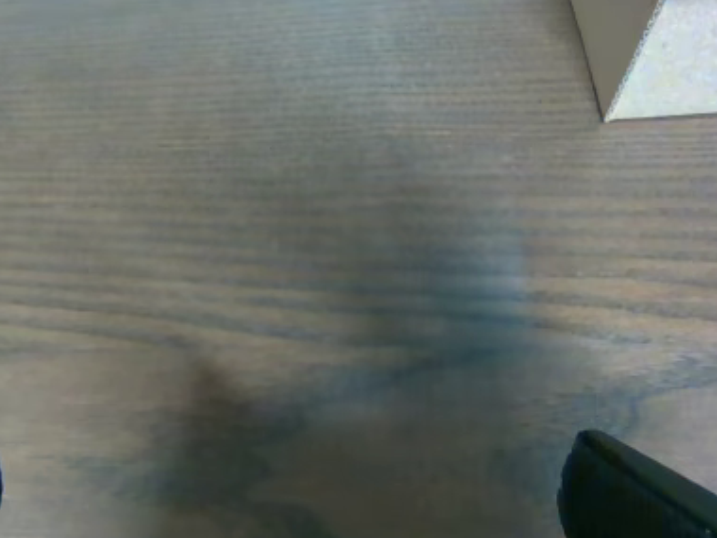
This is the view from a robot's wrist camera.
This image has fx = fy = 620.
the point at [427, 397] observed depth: 18.1 centimetres.
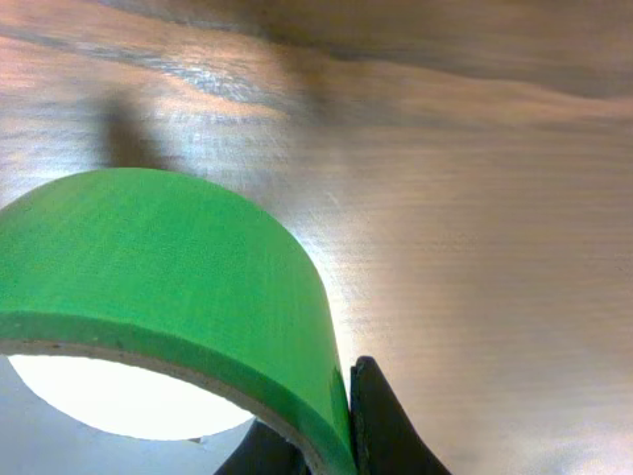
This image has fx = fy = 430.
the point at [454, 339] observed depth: 20.2 centimetres.
